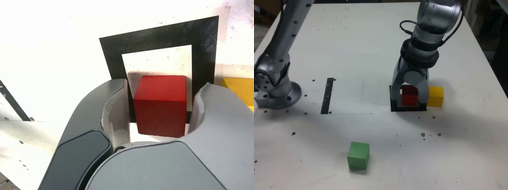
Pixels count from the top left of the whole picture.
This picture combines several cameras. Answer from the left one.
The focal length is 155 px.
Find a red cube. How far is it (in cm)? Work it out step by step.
Location: (161, 104)
Endpoints: (134, 106), (186, 106)
Size in the image = 186 - 134 = 52 px
Physical size ~ 3.8 cm
Depth = focal length * physical size / size in the image = 155 * 3.8 / 52 = 11.3 cm
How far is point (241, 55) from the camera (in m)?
0.119
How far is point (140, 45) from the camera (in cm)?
13.6
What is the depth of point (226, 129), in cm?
6.4
